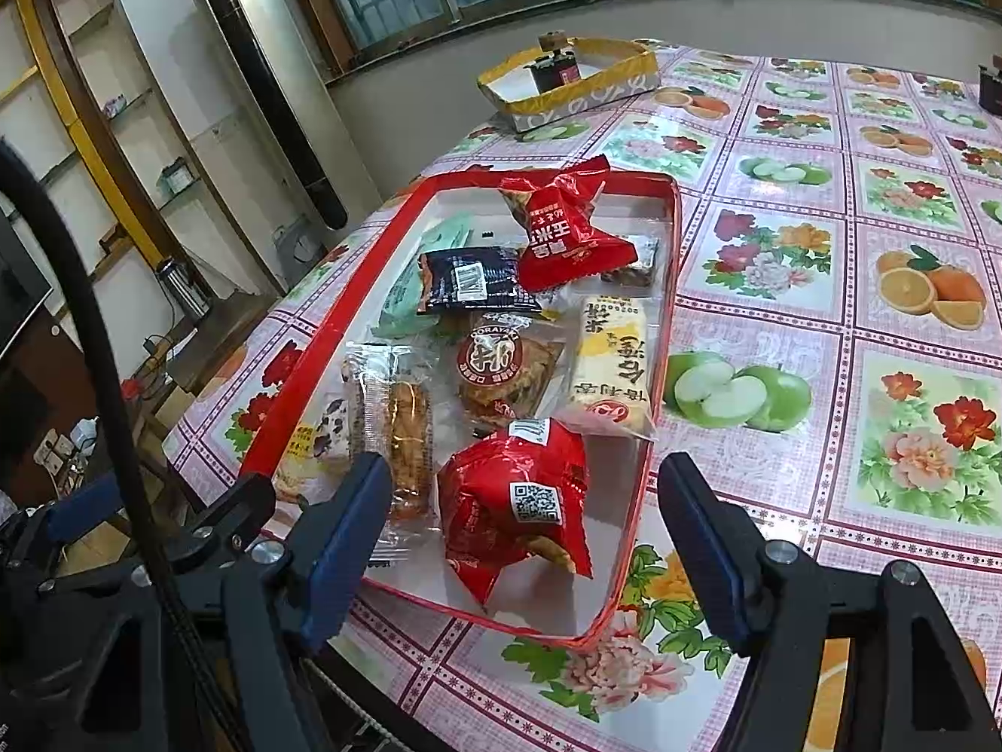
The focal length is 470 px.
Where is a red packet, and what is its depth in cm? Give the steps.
Pixel: (565, 249)
Opposite edges: (554, 177), (580, 277)
Apparent size = sqrt((580 - 554)**2 + (277 - 177)**2) = 103 px
Physical size ~ 5.9 cm
Depth = focal length * physical size / apparent size = 470 * 5.9 / 103 = 26.9 cm
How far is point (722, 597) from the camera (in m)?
0.068
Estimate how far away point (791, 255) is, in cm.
27.9
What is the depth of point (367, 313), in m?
0.305
